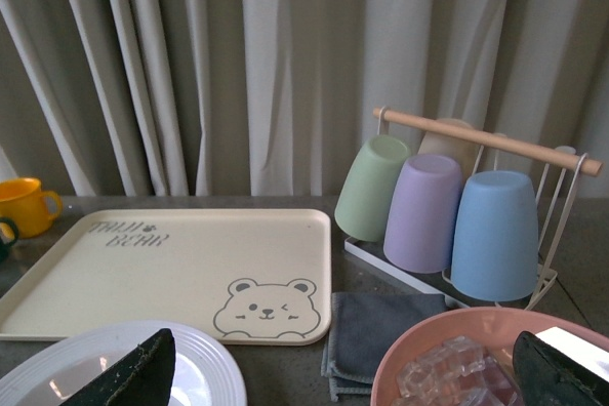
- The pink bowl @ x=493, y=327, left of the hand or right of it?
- Right.
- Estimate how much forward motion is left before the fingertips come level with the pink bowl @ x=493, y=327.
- Roughly 16.1 cm.
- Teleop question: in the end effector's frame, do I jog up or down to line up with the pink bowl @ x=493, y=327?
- Down.
